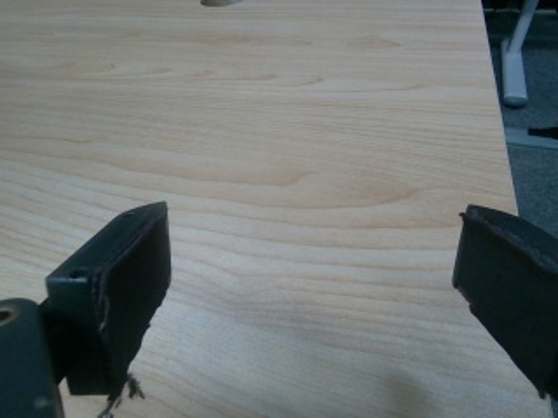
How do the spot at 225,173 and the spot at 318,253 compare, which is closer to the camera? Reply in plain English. Between the spot at 318,253 and the spot at 225,173, the nearer to the camera turns out to be the spot at 318,253.
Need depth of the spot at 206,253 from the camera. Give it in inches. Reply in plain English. The spot at 206,253 sits 6.2in from the camera.
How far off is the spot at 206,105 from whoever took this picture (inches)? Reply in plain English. From the viewpoint of this photo, the spot at 206,105 is 9.6in away.
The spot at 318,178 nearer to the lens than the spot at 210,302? no
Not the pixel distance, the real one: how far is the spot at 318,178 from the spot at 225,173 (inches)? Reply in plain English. Measured in 3D, the distance from the spot at 318,178 to the spot at 225,173 is 1.9in.
